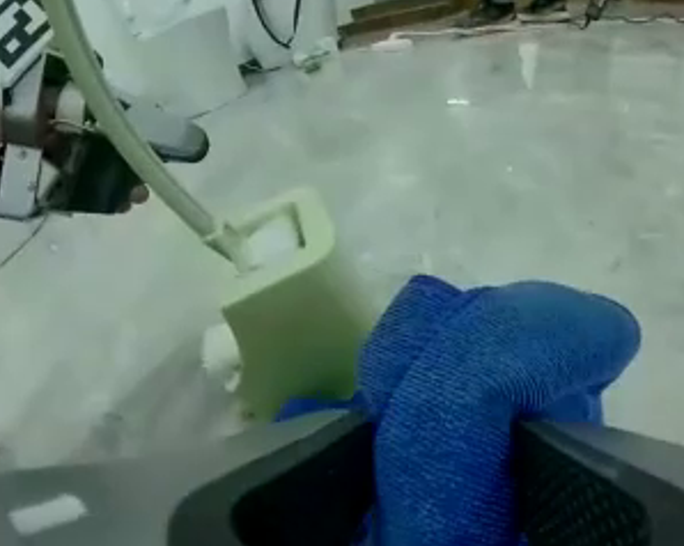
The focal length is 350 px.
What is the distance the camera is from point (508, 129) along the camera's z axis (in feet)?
1.405

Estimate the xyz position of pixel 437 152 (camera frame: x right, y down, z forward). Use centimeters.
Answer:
(12.6, -16.7, 44.5)

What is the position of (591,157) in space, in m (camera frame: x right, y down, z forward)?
(0.283, -0.136, 0.317)

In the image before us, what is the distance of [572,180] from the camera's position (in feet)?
0.988

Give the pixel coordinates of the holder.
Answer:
[288, 301]

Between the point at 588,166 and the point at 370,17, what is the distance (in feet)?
8.936

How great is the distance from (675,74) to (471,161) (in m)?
0.536

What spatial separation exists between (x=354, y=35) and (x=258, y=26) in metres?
0.938

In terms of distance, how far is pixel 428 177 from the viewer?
1.319ft

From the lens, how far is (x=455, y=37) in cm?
114.9

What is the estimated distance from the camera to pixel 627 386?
15.5cm

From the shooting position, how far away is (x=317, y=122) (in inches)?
28.78

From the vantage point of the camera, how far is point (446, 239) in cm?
30.9

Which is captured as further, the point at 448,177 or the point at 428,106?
the point at 428,106

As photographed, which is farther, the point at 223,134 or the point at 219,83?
the point at 219,83

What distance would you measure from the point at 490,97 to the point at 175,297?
0.590 m

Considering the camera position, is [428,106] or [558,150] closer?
[558,150]

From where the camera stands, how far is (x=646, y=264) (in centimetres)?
19.9

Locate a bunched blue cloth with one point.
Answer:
(480, 361)
